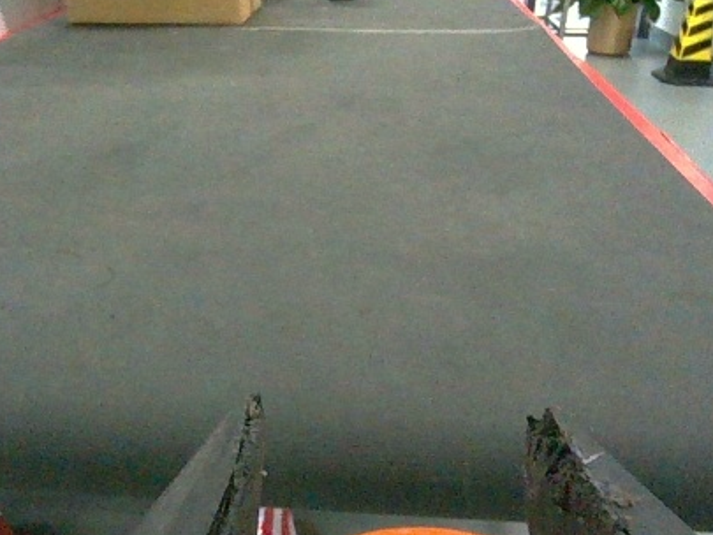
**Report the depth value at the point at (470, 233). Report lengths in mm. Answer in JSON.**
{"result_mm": 743}

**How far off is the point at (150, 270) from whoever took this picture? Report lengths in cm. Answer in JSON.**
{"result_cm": 65.9}

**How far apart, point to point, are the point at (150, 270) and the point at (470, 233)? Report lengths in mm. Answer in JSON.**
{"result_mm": 326}

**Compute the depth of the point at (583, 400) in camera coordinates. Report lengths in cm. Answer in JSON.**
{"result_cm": 51.6}

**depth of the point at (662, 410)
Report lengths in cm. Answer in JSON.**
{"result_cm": 51.1}

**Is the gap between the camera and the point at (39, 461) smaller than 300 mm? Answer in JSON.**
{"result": false}

